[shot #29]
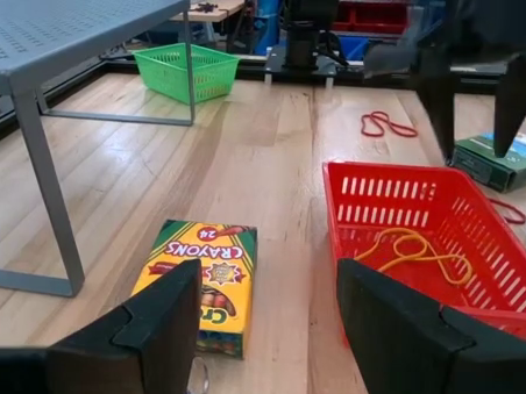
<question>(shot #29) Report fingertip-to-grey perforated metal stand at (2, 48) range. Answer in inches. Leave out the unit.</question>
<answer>8.3</answer>
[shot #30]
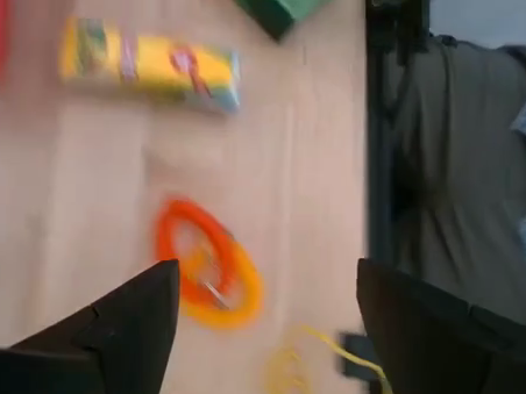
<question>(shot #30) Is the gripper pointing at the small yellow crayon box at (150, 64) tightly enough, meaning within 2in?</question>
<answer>No.</answer>
